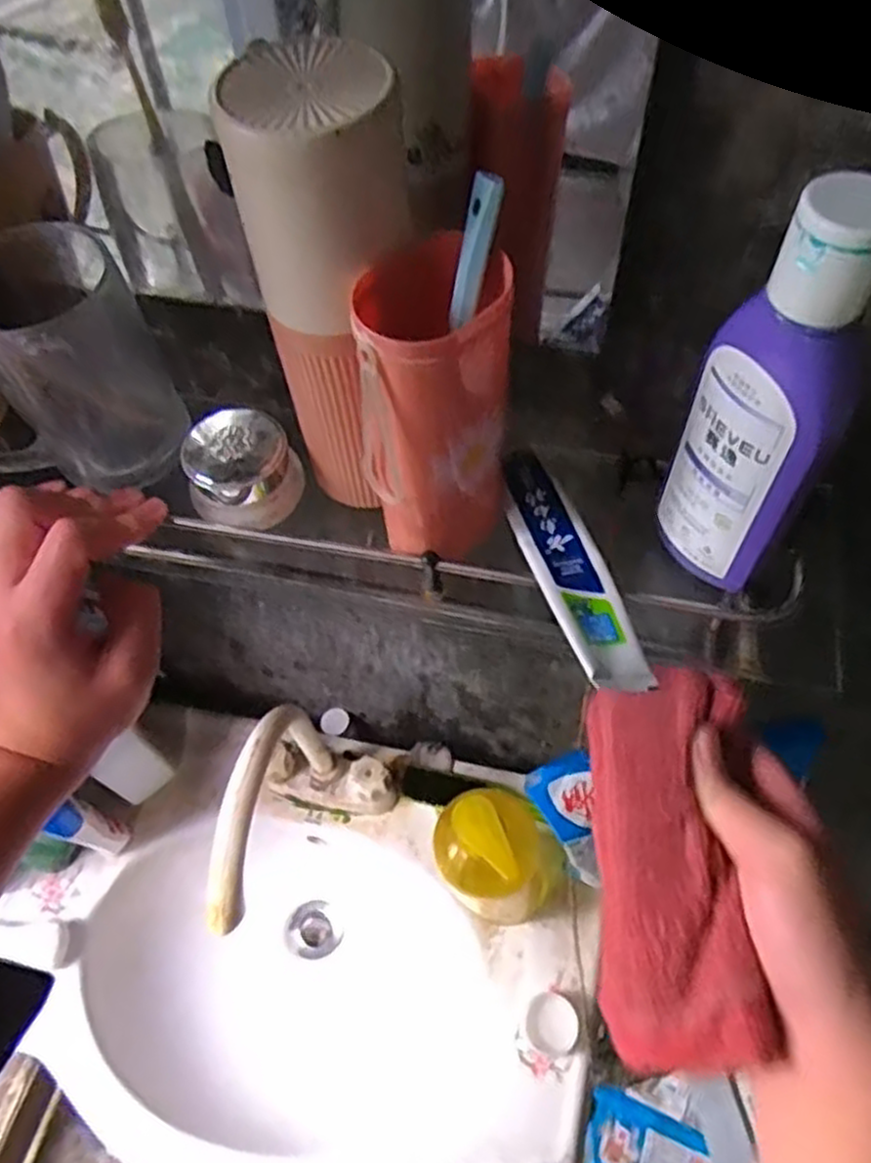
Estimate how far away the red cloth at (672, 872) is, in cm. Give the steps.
Endpoints: (662, 668), (711, 1074)
True span ≈ 18.2 cm
Span in the image = √((711 - 662)² + (1074 - 668)²) = 409 px
Focal length ≈ 780 px
Distance from the camera = focal length × true span / span in the image = 780 × 18.2 / 409 = 34.7 cm
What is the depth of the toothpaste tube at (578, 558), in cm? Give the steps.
Endpoints: (511, 453), (633, 692)
True span ≈ 12.5 cm
Span in the image = √((633 - 511)² + (692 - 453)²) = 268 px
Distance from the camera = focal length × true span / span in the image = 780 × 12.5 / 268 = 36.4 cm
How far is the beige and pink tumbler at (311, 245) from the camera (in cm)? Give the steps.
Endpoints: (299, 36), (360, 509)
True span ≈ 20.1 cm
Span in the image = √((360 - 299)² + (509 - 36)²) = 477 px
Distance from the camera = focal length × true span / span in the image = 780 × 20.1 / 477 = 32.9 cm
